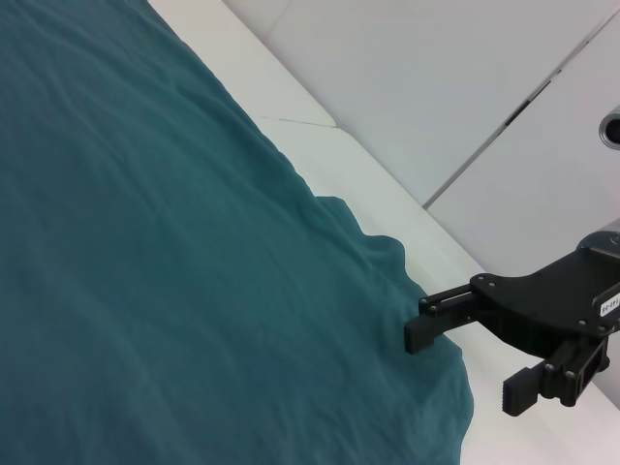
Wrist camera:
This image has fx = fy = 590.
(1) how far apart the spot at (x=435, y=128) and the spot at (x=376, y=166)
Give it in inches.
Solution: My estimate is 3.9 inches.
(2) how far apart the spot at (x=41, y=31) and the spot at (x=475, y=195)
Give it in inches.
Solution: My estimate is 22.6 inches.
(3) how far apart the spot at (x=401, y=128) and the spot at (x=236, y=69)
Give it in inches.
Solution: My estimate is 10.0 inches.
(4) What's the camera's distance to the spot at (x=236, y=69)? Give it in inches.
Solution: About 30.3 inches.
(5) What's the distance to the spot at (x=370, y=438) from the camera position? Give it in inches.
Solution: Roughly 14.7 inches.
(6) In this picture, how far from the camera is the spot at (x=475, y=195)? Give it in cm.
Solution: Around 82.5 centimeters.
